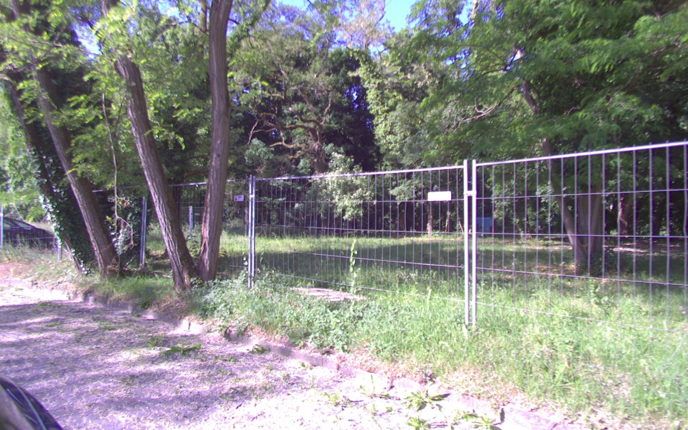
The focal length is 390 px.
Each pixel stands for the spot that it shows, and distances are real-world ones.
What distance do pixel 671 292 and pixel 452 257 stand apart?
6.32 metres

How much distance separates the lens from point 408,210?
28.0 metres

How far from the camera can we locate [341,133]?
31.4 m

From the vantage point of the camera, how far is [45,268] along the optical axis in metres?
9.25

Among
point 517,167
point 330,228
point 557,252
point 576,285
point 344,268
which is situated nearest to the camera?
point 576,285

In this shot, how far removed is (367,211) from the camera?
29.6 meters

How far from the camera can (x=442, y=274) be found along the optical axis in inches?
345

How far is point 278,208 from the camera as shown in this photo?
3249 centimetres

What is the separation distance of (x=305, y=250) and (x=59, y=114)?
10538 mm

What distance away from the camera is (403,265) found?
9.47 metres

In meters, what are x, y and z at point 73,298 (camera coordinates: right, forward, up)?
(-5.25, 7.61, -1.56)

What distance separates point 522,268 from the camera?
30.7 feet

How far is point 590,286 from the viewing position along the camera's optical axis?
6834 millimetres

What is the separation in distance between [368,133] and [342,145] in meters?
2.38

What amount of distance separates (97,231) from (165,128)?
8.59ft

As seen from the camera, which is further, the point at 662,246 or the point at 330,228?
the point at 330,228

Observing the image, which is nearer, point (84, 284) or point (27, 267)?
point (84, 284)

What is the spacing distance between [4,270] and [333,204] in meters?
16.6

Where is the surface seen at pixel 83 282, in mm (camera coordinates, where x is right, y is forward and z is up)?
(-5162, 7760, -1291)

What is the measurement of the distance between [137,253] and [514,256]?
11.4m

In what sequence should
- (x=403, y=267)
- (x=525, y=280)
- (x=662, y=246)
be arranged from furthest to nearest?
1. (x=662, y=246)
2. (x=403, y=267)
3. (x=525, y=280)

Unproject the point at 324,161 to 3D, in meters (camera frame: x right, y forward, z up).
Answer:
(-1.45, 28.64, 3.78)

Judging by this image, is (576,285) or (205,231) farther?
(576,285)
